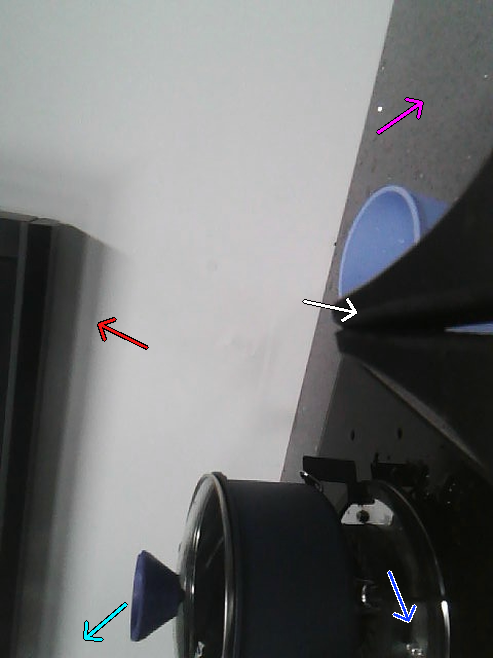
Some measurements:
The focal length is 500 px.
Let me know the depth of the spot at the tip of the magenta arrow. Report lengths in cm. about 45.0cm
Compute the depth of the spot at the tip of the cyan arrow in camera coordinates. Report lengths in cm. about 69.3cm
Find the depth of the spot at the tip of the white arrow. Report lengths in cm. about 9.9cm
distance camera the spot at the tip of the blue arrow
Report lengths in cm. about 34.2cm
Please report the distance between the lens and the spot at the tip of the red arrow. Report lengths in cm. about 57.5cm
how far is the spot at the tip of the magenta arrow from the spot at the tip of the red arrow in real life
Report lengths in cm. about 39.6cm
